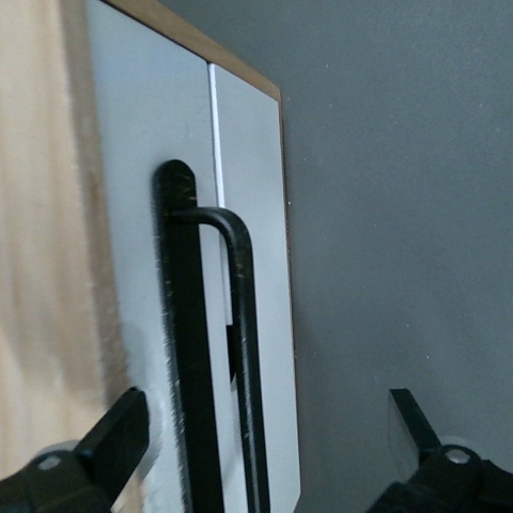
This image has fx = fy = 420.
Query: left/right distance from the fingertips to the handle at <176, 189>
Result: Left: 4.2 cm.
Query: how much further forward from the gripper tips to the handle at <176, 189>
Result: About 2.8 cm.
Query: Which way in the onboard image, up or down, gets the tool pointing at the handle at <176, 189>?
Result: Up.
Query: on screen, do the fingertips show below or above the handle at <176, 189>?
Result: Below.
